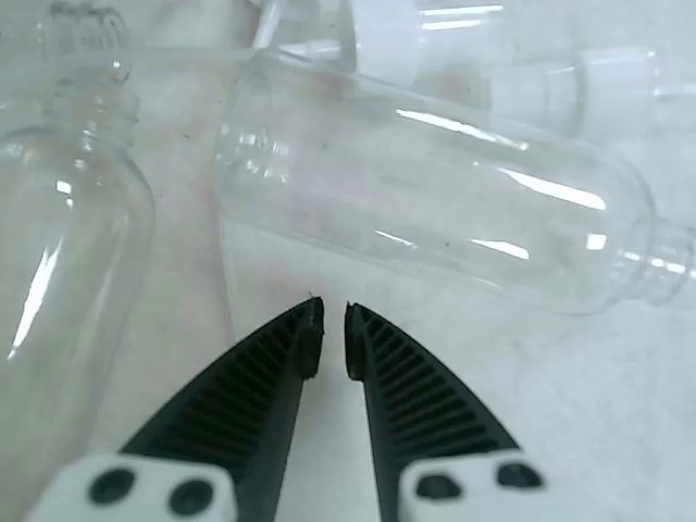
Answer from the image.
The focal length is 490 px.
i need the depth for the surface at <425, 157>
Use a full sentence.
The surface at <425, 157> is at a depth of 17.6 cm.
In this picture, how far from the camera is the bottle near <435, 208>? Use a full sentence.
The depth of the bottle near <435, 208> is 17.4 cm.
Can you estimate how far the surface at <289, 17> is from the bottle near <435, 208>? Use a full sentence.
The bottle near <435, 208> and the surface at <289, 17> sit about 8.6 cm from each other.
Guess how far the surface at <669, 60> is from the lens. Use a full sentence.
In camera coordinates, the surface at <669, 60> has a depth of 18.1 cm.
